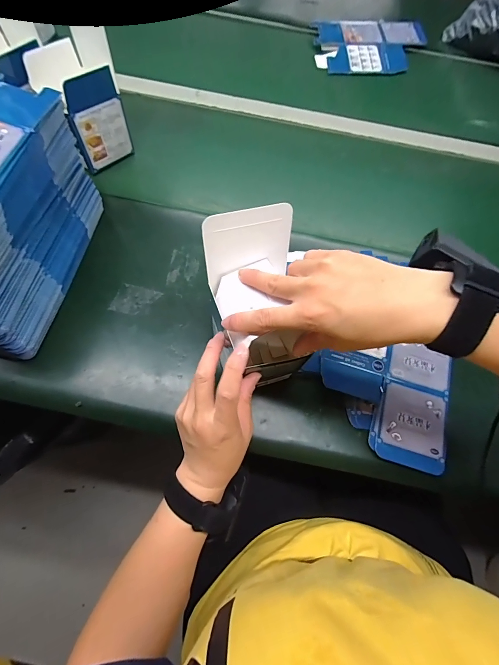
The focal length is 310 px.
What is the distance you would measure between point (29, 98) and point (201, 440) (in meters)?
0.38

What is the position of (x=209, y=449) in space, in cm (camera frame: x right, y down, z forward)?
(-3.5, 10.3, 27.6)

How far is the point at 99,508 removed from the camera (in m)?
0.95

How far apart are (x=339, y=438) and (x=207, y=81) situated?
69.7cm

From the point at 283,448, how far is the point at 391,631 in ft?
0.61

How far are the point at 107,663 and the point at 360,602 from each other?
208 millimetres

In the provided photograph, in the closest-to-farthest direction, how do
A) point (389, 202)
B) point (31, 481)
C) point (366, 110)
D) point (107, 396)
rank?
point (107, 396) < point (389, 202) < point (366, 110) < point (31, 481)

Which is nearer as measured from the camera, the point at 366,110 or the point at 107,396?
the point at 107,396

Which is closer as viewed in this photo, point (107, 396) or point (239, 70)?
point (107, 396)

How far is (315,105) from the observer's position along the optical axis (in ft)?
2.12

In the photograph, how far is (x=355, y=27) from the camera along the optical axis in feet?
2.10

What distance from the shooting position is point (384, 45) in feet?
2.07

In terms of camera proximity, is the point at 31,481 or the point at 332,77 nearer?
the point at 332,77

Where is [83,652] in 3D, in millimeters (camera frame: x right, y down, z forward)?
(-137, 265, 259)

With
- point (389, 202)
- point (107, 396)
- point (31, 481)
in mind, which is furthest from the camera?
point (31, 481)

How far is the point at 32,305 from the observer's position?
361 mm

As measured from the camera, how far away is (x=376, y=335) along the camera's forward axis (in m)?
0.21

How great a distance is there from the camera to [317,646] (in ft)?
0.60

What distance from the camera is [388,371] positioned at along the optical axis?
38.8 cm

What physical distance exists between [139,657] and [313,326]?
29.3cm

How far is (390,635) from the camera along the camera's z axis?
0.19 meters

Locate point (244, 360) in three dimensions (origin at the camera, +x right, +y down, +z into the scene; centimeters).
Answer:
(-0.4, 2.3, 25.9)
